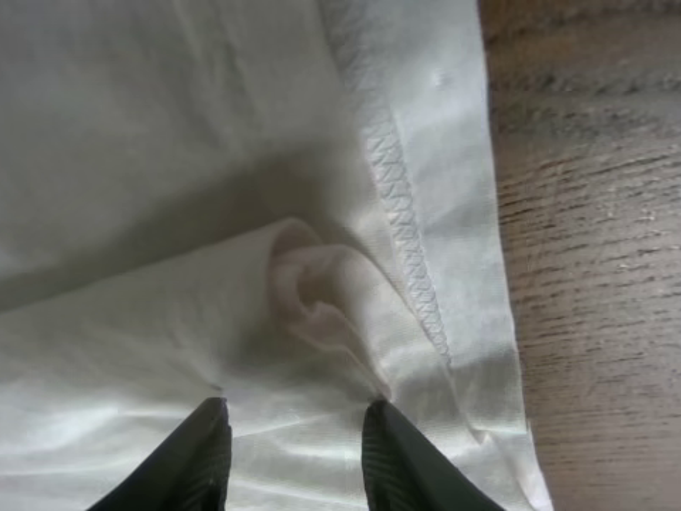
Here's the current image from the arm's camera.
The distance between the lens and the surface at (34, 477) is 0.15 meters.
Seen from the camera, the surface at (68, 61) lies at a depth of 0.07 meters.
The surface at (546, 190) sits 0.08 meters from the camera.
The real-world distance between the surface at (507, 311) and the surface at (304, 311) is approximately 0.04 meters.
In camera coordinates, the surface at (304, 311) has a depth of 0.09 meters.
